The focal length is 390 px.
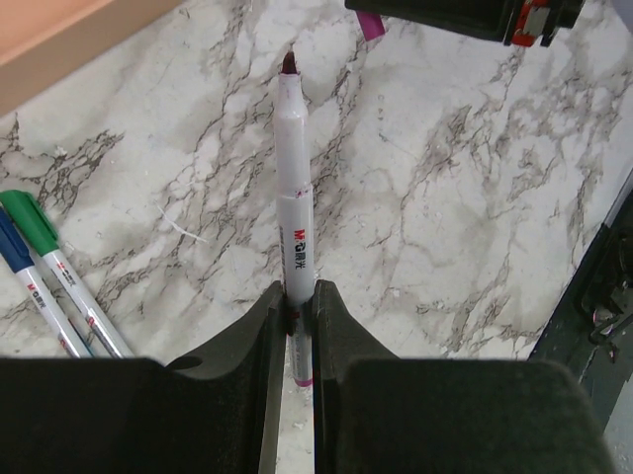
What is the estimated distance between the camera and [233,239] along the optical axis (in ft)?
0.896

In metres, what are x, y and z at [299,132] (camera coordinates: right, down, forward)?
(-0.005, -0.026, 0.090)

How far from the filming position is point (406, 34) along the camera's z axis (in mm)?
352

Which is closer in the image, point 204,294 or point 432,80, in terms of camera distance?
point 204,294

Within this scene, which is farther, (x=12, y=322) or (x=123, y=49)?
(x=123, y=49)

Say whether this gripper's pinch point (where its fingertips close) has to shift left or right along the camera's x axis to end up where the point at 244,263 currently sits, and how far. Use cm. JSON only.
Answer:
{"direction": "left", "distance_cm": 4.6}

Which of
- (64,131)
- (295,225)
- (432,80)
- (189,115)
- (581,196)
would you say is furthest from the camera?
(581,196)

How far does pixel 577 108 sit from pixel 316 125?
328 mm

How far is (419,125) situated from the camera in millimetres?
347

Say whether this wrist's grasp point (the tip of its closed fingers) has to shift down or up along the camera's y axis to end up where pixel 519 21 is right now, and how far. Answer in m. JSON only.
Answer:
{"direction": "up", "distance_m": 0.101}

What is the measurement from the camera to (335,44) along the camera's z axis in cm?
32.2

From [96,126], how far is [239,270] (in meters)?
0.131

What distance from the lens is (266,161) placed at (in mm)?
288

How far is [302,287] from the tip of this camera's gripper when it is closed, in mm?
31

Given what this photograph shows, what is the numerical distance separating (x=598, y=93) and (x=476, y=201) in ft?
0.812

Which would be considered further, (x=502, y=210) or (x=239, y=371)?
(x=502, y=210)

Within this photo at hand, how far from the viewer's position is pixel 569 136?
0.425 meters

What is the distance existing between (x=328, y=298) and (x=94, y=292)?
0.182 metres

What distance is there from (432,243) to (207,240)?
0.190 m

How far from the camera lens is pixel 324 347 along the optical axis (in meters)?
0.086

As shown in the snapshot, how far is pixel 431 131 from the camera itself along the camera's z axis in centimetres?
35.1

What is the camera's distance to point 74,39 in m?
0.221

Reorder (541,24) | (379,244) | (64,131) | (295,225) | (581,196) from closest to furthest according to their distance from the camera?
(295,225)
(541,24)
(64,131)
(379,244)
(581,196)

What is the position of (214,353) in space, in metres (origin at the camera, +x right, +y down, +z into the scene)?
(-0.022, 0.023, 0.080)

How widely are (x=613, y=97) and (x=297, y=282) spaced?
1.759ft

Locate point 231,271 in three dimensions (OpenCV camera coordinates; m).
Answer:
(-0.061, 0.020, 0.270)

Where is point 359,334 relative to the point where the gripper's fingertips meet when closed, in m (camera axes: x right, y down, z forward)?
(0.017, 0.004, -0.056)
